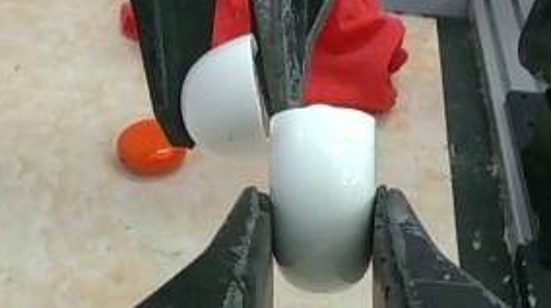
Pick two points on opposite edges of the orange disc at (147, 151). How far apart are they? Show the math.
True size ~ 4.4 cm
Edges: (124, 129), (169, 172)
Apparent size = sqrt((169 - 124)**2 + (172 - 129)**2) = 62 px
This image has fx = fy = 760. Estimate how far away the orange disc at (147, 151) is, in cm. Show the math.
Distance = focal length * true size / apparent size = 760 * 4.4 / 62 = 53.9 cm
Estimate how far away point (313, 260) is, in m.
0.14
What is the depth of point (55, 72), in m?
0.63
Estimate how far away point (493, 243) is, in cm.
52.3
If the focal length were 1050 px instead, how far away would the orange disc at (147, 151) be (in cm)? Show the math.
Distance = focal length * true size / apparent size = 1050 * 4.4 / 62 = 74.5 cm
